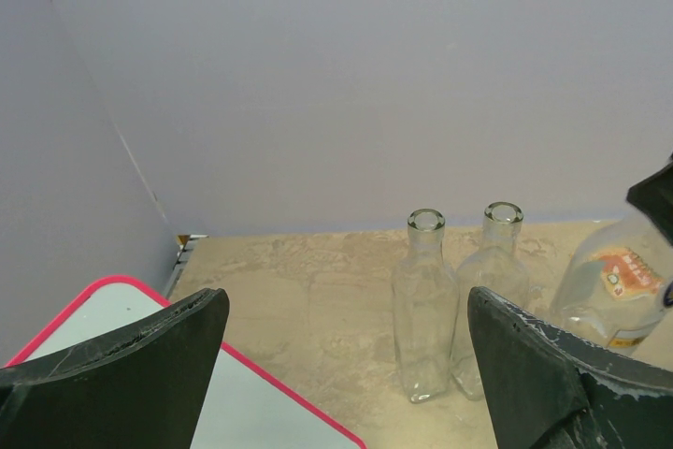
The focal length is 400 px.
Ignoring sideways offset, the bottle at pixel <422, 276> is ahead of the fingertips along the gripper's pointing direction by 11.7 cm.
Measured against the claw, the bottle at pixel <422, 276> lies right.
